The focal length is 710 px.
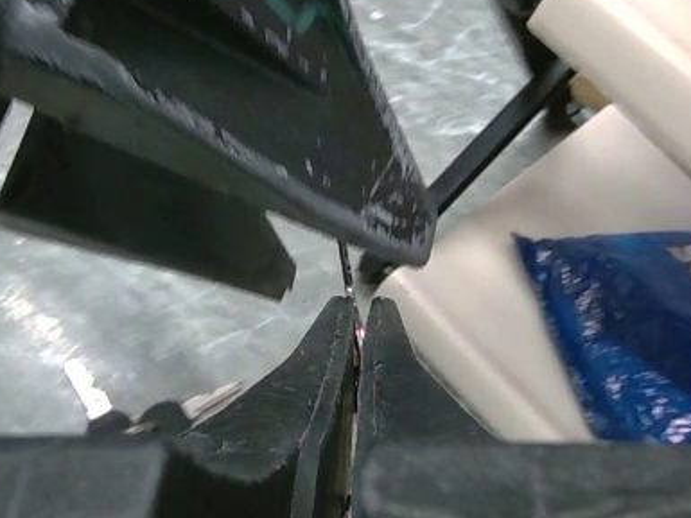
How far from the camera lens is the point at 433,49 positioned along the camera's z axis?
1.781 feet

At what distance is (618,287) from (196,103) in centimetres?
32.9

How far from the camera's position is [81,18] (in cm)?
10.5

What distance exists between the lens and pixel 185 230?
0.19 m

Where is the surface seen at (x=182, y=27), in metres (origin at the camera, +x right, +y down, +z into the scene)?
(-0.027, -0.038, 0.115)

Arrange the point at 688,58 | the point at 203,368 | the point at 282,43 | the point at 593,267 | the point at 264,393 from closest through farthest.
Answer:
the point at 264,393
the point at 282,43
the point at 688,58
the point at 203,368
the point at 593,267

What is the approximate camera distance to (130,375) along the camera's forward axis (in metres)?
0.36

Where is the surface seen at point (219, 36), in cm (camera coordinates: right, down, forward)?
(-2.1, -3.7, 11.7)

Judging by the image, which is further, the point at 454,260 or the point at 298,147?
the point at 454,260

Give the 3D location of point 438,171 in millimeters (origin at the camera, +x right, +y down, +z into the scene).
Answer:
(64, -60, 478)

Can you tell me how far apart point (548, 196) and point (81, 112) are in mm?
385

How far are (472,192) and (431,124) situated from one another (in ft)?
0.20

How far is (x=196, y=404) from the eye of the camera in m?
0.36

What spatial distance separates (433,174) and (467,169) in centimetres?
9.0

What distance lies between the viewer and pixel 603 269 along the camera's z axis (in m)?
0.40

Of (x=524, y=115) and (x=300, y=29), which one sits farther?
(x=524, y=115)

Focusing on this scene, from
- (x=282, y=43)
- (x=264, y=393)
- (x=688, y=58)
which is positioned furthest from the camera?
(x=688, y=58)

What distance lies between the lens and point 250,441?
78mm

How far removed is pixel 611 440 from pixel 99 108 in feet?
1.08

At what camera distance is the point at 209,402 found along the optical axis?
0.36 meters

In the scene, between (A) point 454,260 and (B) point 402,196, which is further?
(A) point 454,260

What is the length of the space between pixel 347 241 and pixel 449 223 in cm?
33.1

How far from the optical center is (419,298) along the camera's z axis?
0.39m
